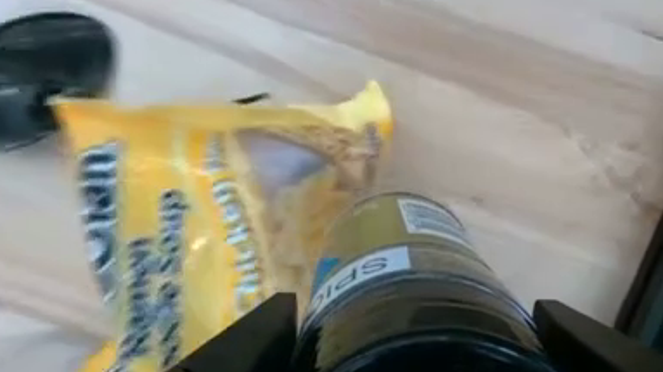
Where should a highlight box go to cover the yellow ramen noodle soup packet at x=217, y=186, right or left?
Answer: left
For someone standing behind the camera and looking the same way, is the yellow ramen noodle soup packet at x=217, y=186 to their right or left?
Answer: left
